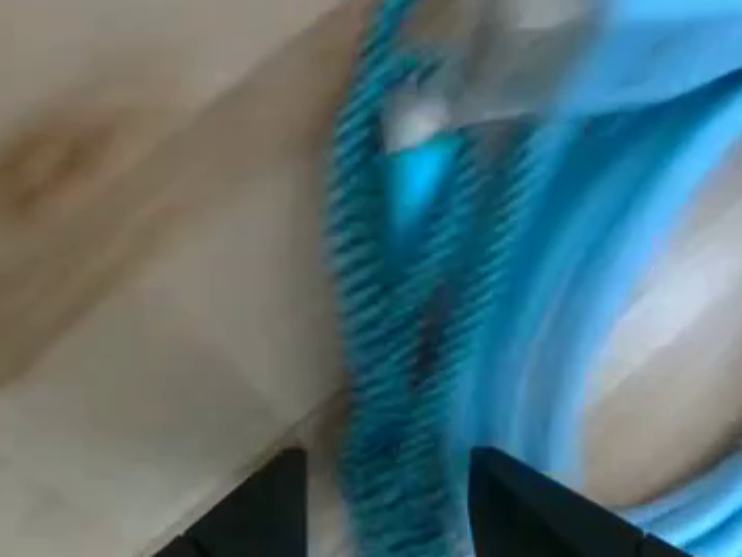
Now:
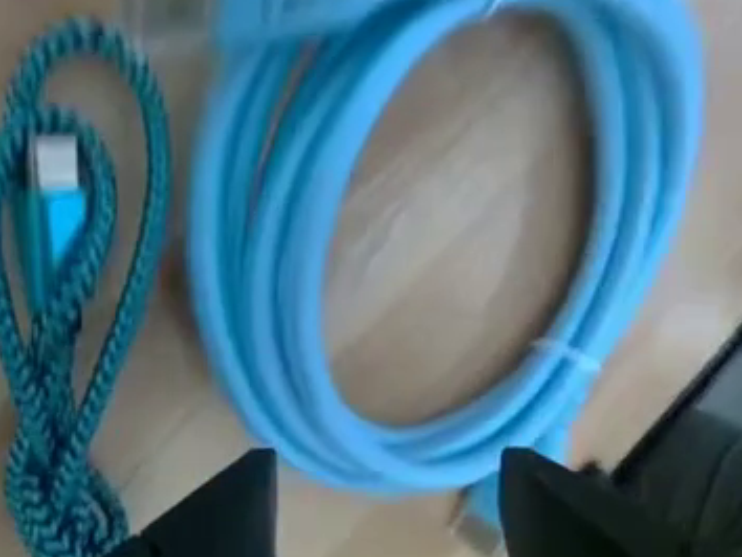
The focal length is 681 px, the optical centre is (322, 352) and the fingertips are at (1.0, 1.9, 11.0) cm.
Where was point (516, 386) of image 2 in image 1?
[725, 486]
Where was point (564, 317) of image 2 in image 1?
out of view
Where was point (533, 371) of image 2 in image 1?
out of view
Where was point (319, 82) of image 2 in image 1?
[605, 160]
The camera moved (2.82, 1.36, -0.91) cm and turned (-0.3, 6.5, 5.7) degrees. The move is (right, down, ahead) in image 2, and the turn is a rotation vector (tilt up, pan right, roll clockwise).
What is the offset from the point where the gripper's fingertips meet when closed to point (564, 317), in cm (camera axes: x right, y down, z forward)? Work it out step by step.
Same point in image 1: out of view, so can't triangulate
Depth ≈ 17.9 cm
Right of the camera = (x − centre x) × depth / focal length = (564 − 322) × 17.9 / 681 = 6.4 cm
Down from the camera = (y − centre y) × depth / focal length = (317 − 352) × 17.9 / 681 = -0.9 cm
Offset = (right, down, depth) − fingertips = (6.4, -0.9, 17.9) − (1.0, 1.9, 11.0) = (5.4, -2.8, 6.9) cm
Is that point where the fingertips would close? no
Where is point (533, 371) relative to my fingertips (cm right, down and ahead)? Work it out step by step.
Same point in image 1: out of view, so can't triangulate
Depth ≈ 17.4 cm
Right of the camera = (x − centre x) × depth / focal length = (533 − 322) × 17.4 / 681 = 5.4 cm
Down from the camera = (y − centre y) × depth / focal length = (371 − 352) × 17.4 / 681 = 0.5 cm
Offset = (right, down, depth) − fingertips = (5.4, 0.5, 17.4) − (1.0, 1.9, 11.0) = (4.4, -1.4, 6.4) cm
Is that point where the fingertips would close? no
